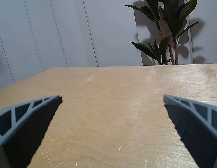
[INFO] farther item, the point at 188,95 vs the point at 82,42: point at 82,42
[INFO] the point at 208,39 or the point at 99,15 farther away: point at 99,15
[INFO] depth diff the point at 85,42 - the point at 105,148 (metres): 1.77
